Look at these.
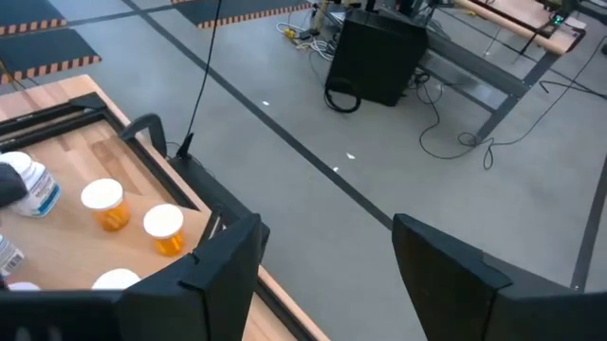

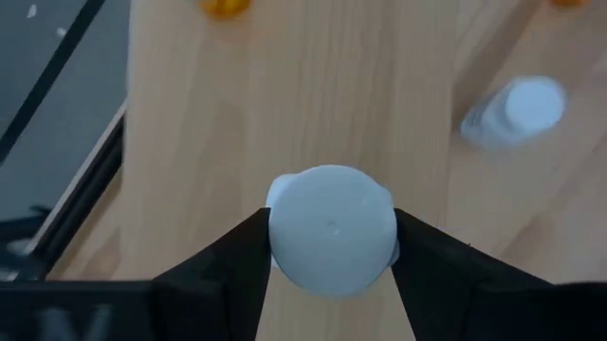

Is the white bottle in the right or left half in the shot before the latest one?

left

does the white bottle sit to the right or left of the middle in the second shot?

right

